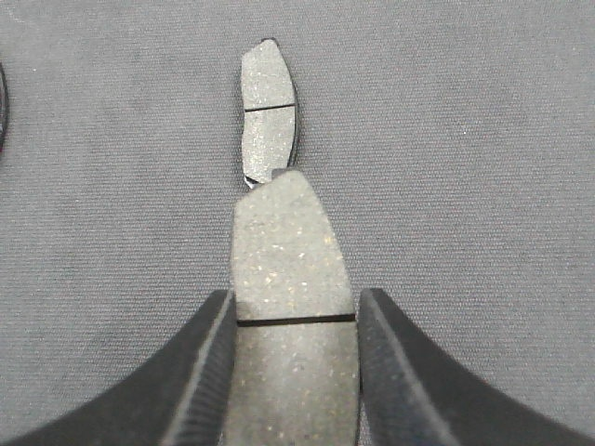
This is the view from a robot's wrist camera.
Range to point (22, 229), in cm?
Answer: Point (22, 229) sits about 30.1 cm away.
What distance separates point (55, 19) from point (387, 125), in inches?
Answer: They're about 10.0 in apart.
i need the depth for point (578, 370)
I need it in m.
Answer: The camera is 0.252 m from point (578, 370).
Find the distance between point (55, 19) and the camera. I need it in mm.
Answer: About 341 mm from the camera.
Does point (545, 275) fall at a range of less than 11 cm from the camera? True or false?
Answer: False
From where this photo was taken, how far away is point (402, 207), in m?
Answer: Roughly 0.282 m.
